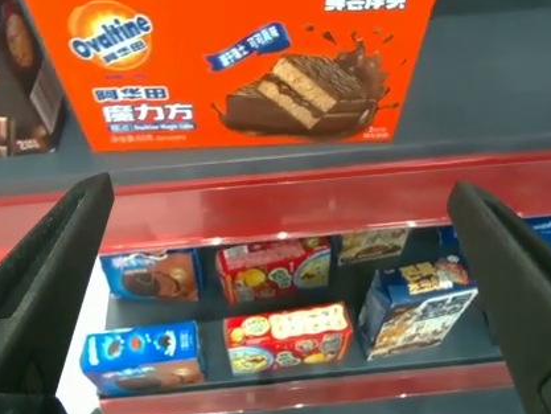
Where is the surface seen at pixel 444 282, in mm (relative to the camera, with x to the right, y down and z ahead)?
(170, 76, 445)

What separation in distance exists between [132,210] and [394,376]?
42.8 centimetres

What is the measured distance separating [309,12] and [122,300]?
1.653ft

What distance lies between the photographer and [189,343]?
465 mm

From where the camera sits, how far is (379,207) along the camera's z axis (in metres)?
0.238

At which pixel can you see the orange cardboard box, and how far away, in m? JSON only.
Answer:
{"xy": [233, 53], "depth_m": 0.191}

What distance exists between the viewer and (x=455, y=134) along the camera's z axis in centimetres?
23.0

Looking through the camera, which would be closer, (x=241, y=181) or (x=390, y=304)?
(x=241, y=181)

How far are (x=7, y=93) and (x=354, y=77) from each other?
0.166 m

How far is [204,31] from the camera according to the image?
182 mm

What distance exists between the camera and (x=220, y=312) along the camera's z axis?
57.2 cm

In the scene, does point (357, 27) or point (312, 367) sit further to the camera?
point (312, 367)

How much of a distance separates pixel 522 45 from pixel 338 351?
1.191 ft

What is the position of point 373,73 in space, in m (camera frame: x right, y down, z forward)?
(0.045, -0.061, 0.202)

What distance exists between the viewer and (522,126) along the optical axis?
23.7 cm

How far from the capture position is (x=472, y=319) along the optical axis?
0.564 m

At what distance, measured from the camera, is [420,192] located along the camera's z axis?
0.236m
